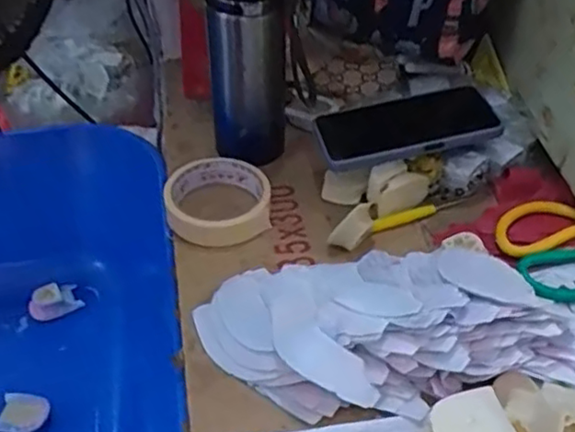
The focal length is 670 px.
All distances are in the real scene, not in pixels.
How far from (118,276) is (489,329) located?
540 millimetres

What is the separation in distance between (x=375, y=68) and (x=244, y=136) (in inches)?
6.09

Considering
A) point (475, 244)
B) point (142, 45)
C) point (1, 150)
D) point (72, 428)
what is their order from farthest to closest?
point (142, 45)
point (1, 150)
point (72, 428)
point (475, 244)

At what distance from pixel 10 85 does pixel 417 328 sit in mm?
1153

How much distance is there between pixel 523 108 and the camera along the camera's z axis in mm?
631

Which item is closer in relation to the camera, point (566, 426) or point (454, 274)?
point (566, 426)

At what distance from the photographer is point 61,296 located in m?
0.844

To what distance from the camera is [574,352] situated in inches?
17.22

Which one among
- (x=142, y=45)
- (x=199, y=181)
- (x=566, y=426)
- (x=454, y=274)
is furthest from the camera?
(x=142, y=45)

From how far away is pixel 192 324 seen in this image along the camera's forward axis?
52.8 cm

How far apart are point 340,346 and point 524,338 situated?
12.7cm

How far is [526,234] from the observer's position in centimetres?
56.6

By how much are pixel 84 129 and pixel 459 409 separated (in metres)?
0.570

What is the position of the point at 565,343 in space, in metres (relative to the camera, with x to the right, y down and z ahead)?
(0.190, 0.087, 0.438)

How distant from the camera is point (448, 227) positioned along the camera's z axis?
595mm

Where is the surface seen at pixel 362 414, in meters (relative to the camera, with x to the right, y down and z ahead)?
(0.052, 0.139, 0.458)

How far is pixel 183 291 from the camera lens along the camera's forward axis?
56.9cm

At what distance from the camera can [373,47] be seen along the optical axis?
659 millimetres

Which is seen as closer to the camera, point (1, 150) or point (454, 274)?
point (454, 274)

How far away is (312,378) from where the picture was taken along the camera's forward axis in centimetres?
45.8

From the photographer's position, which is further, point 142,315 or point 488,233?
point 142,315

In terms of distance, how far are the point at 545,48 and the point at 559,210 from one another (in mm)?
150

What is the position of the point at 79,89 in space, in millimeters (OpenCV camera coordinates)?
(-373, -227, 1255)
